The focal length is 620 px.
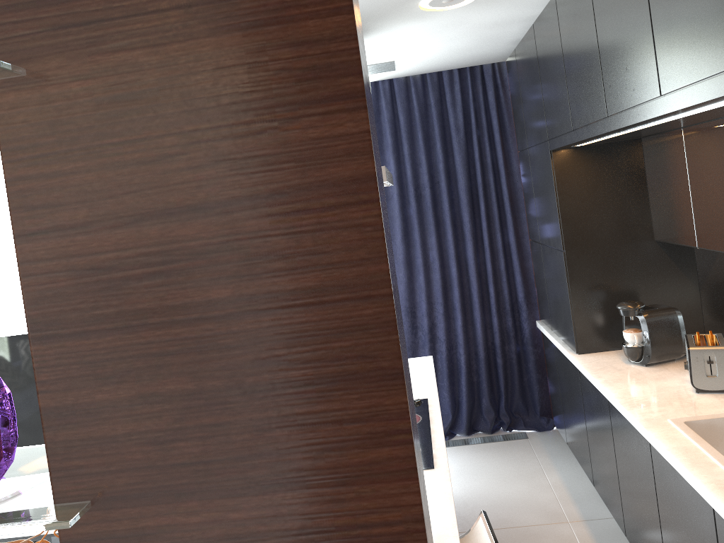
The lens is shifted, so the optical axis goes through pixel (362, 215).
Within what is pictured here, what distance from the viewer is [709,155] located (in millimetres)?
2587

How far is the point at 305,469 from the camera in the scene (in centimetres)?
45

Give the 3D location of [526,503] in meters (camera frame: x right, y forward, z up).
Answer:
(0.89, 3.37, -1.55)

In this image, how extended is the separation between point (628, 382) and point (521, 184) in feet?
5.91

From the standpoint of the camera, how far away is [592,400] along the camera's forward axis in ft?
10.3

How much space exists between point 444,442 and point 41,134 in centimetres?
226

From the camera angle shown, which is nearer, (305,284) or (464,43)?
(305,284)

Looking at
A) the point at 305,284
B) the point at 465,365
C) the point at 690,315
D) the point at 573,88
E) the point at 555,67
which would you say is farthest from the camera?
the point at 465,365

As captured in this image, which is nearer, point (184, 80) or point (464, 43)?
point (184, 80)

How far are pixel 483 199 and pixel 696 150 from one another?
5.66 ft

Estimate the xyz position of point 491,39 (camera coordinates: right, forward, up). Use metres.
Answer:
(0.74, 3.56, 1.01)

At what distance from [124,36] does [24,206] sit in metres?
0.15

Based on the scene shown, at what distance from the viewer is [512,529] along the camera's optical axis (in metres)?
3.14

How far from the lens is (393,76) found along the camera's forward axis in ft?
14.0

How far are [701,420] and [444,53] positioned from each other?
2.39m

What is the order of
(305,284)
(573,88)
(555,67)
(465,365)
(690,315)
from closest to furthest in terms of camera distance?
1. (305,284)
2. (573,88)
3. (555,67)
4. (690,315)
5. (465,365)

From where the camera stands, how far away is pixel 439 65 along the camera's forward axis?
411 cm

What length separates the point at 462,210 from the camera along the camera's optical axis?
434 centimetres

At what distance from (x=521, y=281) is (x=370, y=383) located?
4040 mm

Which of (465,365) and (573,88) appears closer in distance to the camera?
(573,88)

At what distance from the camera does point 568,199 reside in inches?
131

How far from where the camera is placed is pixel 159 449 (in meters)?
0.46

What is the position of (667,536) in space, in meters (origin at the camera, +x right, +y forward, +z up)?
(1.13, 2.31, -1.19)
